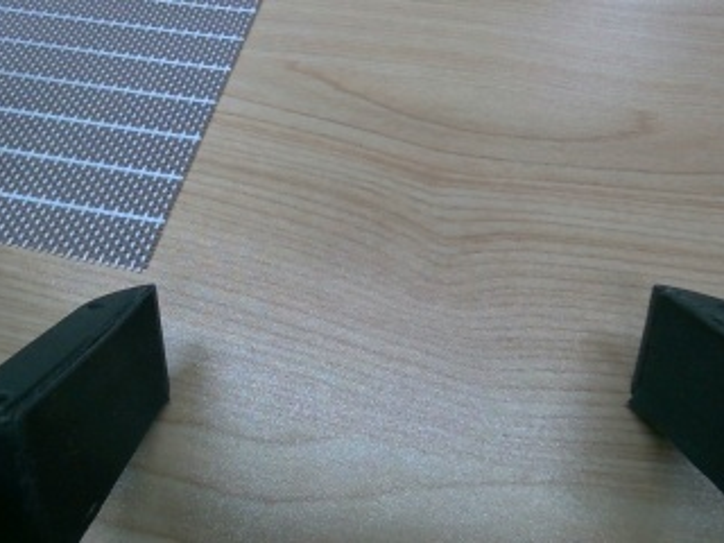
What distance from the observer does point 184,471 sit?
3.57 inches

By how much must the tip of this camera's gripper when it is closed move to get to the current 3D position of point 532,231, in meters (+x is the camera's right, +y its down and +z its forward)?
(0.032, -0.016, 0.002)

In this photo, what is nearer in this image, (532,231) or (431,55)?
(532,231)

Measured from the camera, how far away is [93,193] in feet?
0.39

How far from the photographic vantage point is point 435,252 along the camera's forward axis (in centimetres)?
11.2

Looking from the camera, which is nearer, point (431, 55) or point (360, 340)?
point (360, 340)

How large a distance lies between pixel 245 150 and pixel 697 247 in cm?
11.0

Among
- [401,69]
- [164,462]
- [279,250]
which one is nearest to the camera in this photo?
[164,462]

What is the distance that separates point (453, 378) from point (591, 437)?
0.092ft

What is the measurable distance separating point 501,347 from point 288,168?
0.07 meters

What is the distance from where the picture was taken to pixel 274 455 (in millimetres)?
92

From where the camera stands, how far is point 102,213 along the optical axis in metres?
0.12

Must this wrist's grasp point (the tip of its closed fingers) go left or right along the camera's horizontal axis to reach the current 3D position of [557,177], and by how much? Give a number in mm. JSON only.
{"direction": "right", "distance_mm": 41}

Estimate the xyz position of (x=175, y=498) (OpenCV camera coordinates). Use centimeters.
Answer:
(-3.4, 4.1, 8.9)

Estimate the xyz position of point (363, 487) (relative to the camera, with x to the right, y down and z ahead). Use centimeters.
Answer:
(0.0, 4.0, 9.0)

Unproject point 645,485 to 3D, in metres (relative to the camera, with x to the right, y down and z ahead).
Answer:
(0.052, 0.040, 0.091)

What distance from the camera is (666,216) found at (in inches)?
4.61

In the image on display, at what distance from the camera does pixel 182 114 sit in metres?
0.13

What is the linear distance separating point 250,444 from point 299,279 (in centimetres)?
3.6

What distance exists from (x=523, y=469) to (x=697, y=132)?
100mm

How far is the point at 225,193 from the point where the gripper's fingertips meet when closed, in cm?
4.8

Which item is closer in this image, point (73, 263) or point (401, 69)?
point (73, 263)

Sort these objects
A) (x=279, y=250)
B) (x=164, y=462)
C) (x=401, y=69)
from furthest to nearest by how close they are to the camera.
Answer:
(x=401, y=69) > (x=279, y=250) > (x=164, y=462)

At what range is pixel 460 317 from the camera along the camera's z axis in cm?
10.5

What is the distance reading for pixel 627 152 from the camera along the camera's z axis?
125 mm

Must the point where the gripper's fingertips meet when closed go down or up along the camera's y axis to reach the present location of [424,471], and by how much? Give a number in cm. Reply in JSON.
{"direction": "down", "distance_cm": 3.1}

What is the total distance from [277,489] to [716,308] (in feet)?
0.26
